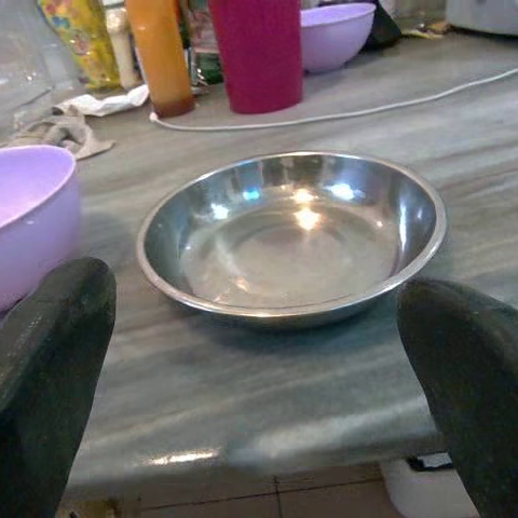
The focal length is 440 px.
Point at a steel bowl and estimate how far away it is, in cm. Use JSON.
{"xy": [290, 240], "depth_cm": 25.1}
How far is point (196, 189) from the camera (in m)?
0.27
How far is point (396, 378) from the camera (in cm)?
16.7
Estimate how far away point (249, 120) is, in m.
0.45
